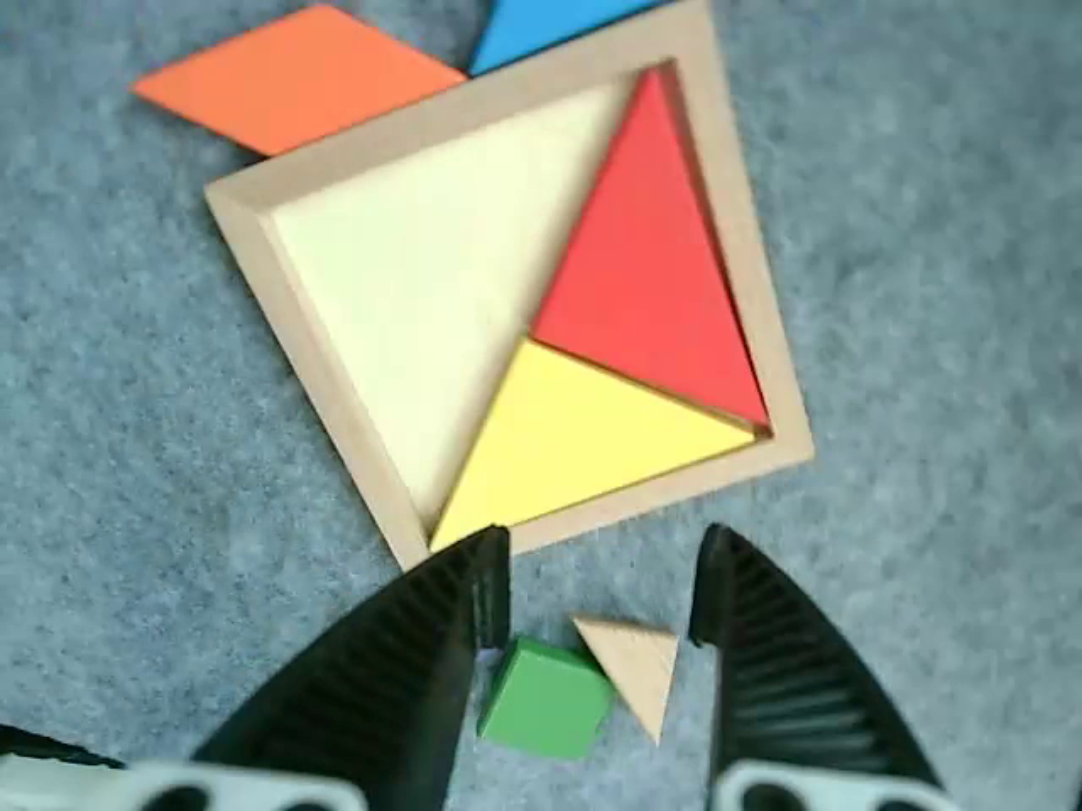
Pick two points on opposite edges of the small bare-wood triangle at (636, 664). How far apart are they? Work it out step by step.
Physical size ≈ 2.4 cm
Endpoints: (612, 681), (677, 638)
Size in the image = sqrt((677 - 612)^2 + (681 - 638)^2) = 78 px
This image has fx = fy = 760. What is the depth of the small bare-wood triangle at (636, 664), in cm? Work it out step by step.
Distance = focal length * physical size / size in the image = 760 * 2.4 / 78 = 23.4 cm
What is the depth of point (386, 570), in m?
0.230
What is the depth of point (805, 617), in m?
0.100
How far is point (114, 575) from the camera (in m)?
0.228
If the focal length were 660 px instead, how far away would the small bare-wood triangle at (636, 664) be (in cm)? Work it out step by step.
Distance = focal length * physical size / size in the image = 660 * 2.4 / 78 = 20.3 cm
